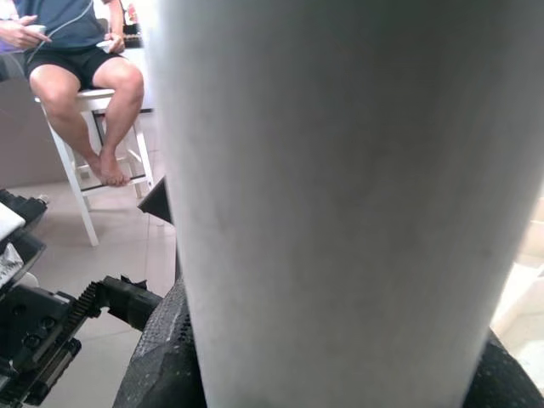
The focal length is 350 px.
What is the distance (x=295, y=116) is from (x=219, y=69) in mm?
11

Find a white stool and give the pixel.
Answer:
(95,104)

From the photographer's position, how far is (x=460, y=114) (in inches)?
1.64

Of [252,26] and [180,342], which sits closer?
[252,26]

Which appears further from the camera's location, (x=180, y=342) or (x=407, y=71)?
(x=180, y=342)

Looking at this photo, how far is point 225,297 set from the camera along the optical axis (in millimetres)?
57

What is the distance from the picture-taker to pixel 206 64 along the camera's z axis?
0.045m

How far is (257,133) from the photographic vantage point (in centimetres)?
4.5

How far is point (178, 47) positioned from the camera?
0.046 m

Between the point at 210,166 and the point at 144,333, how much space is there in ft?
0.121

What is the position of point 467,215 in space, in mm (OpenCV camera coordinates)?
(27, 2, 47)

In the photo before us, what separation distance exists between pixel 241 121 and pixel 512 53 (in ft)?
0.109

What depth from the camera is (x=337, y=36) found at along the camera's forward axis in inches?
1.57

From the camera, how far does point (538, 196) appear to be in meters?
0.051

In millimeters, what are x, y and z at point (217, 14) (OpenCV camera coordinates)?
(-7, -22, 41)

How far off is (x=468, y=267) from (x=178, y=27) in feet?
0.173

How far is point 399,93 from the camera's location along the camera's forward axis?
0.041m
